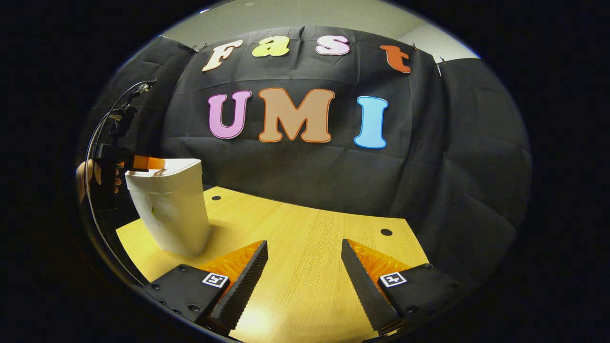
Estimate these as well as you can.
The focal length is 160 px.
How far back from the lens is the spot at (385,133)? 24 inches.
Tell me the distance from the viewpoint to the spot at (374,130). 24 inches.
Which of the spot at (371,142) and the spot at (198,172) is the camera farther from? The spot at (371,142).
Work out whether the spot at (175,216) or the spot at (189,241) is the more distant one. The spot at (189,241).
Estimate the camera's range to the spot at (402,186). 26 inches.
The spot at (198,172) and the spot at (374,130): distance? 28 inches.
